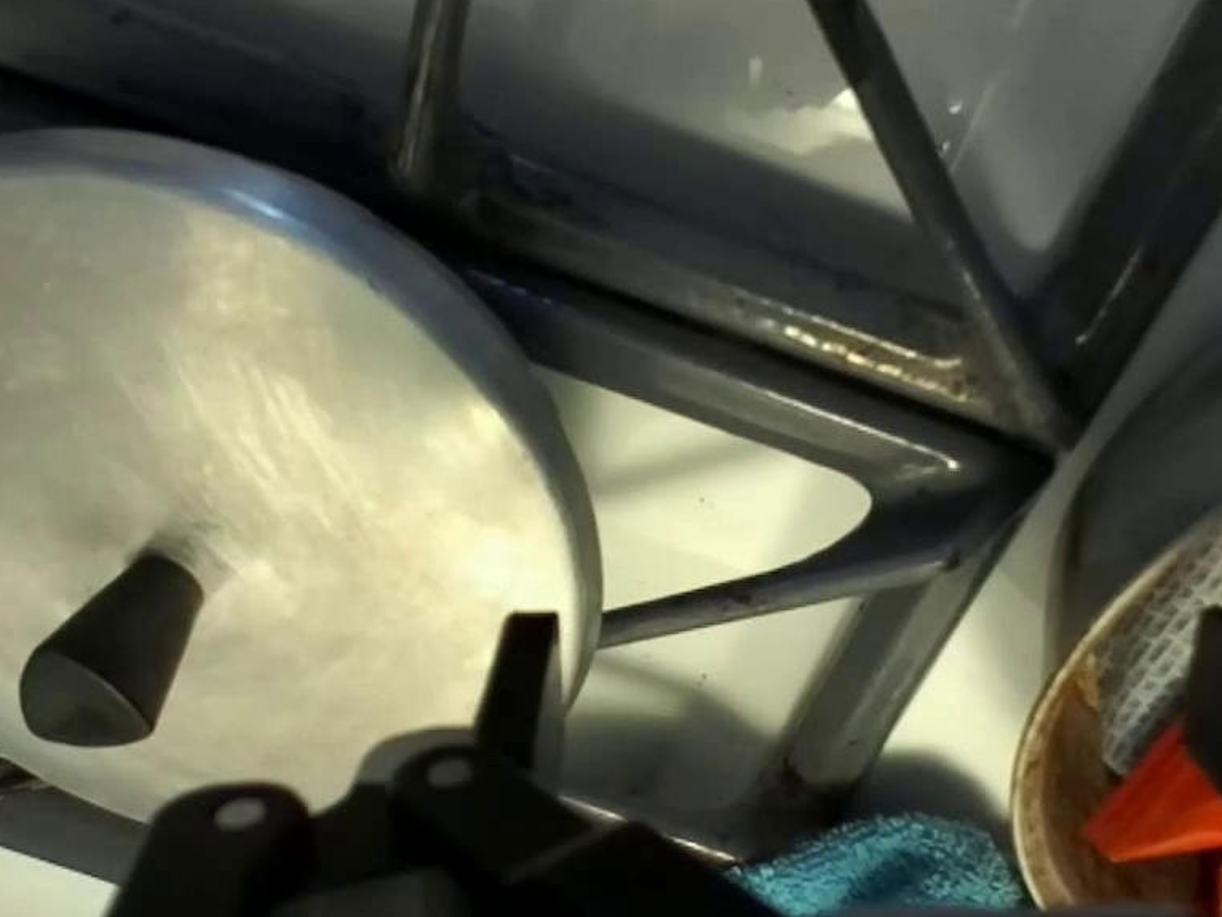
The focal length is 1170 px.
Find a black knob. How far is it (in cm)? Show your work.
Pixel: (111, 652)
Edge pixels: (70, 744), (147, 553)
Span in pixels = √((147 − 70)² + (744 − 553)²) = 206 px
True span ≈ 3.6 cm
Distance = focal length × true span / span in pixels = 1170 × 3.6 / 206 = 20.4 cm
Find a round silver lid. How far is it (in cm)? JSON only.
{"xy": [270, 404], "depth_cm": 19.5}
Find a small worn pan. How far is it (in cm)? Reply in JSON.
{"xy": [1061, 774], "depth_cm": 20.0}
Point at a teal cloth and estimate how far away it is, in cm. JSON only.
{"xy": [892, 865], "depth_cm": 26.1}
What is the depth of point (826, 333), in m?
0.218
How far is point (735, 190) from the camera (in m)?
0.231
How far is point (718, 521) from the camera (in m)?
0.283
